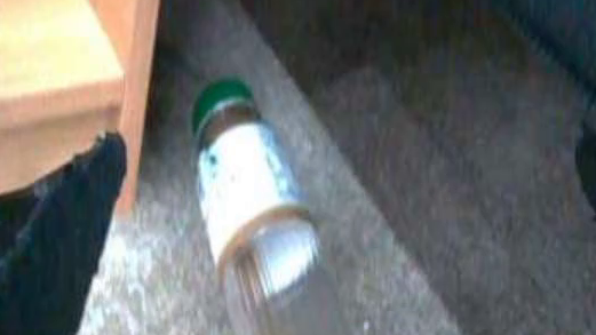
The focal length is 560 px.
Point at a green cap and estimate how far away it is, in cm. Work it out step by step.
Pixel: (223, 90)
Edges: (192, 115), (245, 84)
Span in pixels = √((245 − 192)² + (115 − 84)²) = 61 px
Real span ≈ 3.3 cm
Distance from the camera = focal length × real span / span in pixels = 560 × 3.3 / 61 = 30.3 cm
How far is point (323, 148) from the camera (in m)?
0.388
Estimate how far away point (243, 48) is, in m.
0.417
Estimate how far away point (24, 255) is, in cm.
8.4
